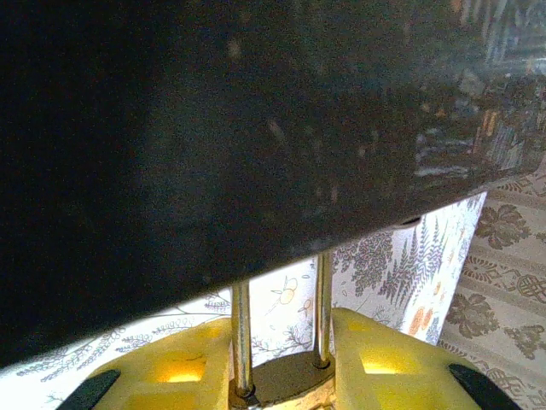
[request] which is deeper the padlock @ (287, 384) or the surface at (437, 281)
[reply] The more distant is the surface at (437, 281).
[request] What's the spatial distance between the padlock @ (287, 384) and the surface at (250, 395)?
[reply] Around 0.009 metres.
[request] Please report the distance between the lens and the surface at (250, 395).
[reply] 0.079 metres from the camera.
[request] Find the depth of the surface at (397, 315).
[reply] I'd say 0.317 metres.
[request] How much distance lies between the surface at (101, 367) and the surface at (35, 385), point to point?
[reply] Roughly 0.053 metres.
